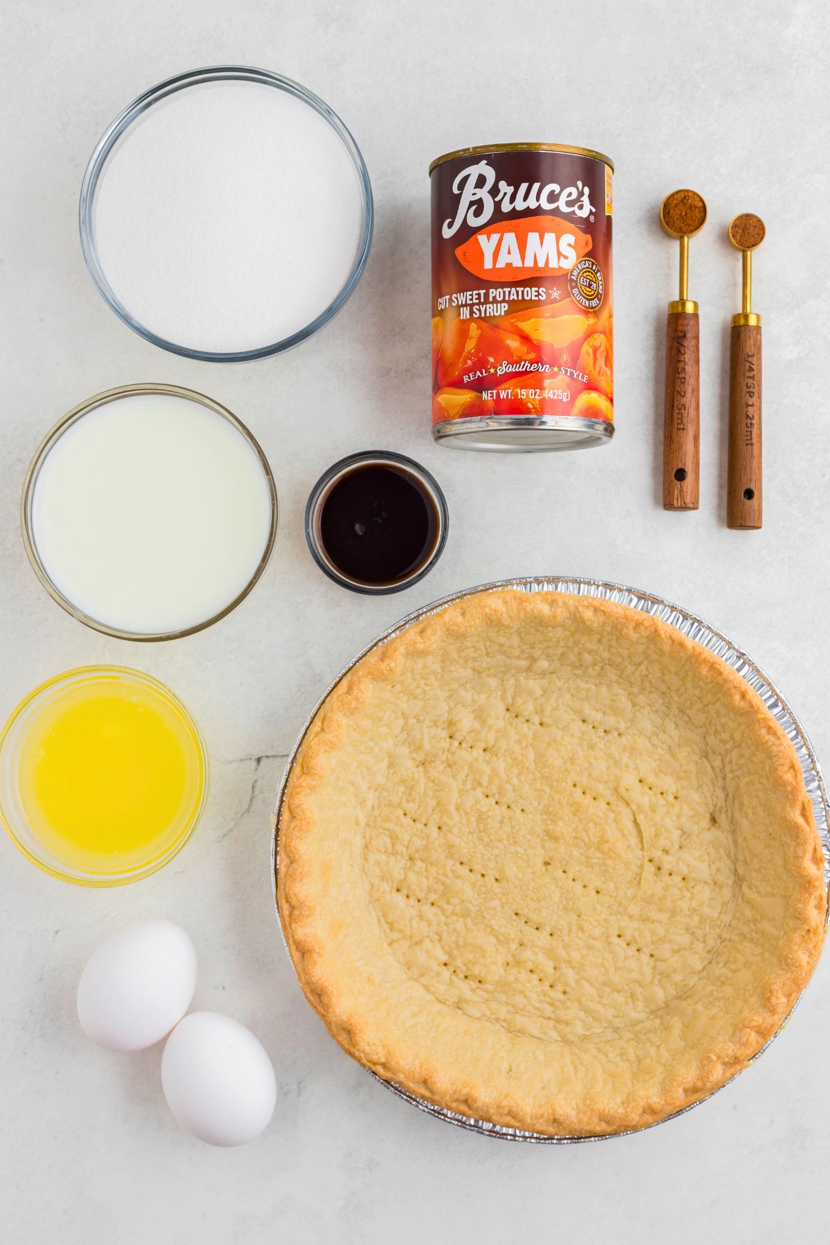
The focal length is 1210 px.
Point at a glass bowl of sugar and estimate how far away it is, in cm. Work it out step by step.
Pixel: (227, 213)
Edges: (152, 340), (301, 86)
Size in the image = sqrt((301 - 152)^2 + (340 - 86)^2) = 294 px
Physical size: about 12.3 cm
Distance from the camera = focal length * physical size / size in the image = 1210 * 12.3 / 294 = 50.6 cm
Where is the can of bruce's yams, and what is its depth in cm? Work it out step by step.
Pixel: (521, 298)
Edges: (521, 143), (521, 447)
Size in the image = 447 - 143 = 304 px
Physical size: about 11.7 cm
Distance from the camera = focal length * physical size / size in the image = 1210 * 11.7 / 304 = 46.6 cm
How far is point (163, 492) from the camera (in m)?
0.501
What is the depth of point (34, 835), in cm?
51.7
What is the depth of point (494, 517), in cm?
53.6
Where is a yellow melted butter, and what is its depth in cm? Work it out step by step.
Pixel: (110, 775)
Edges: (105, 871), (115, 678)
Size in the image = sqrt((115 - 105)^2 + (871 - 678)^2) = 193 px
Physical size: about 8.3 cm
Distance from the camera = focal length * physical size / size in the image = 1210 * 8.3 / 193 = 52.0 cm
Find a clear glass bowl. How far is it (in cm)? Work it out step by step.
Pixel: (118, 135)
Edges: (141, 95), (310, 334)
Size in the image = sqrt((310 - 141)^2 + (334 - 95)^2) = 293 px
Physical size: about 12.3 cm
Distance from the camera = focal length * physical size / size in the image = 1210 * 12.3 / 293 = 50.8 cm
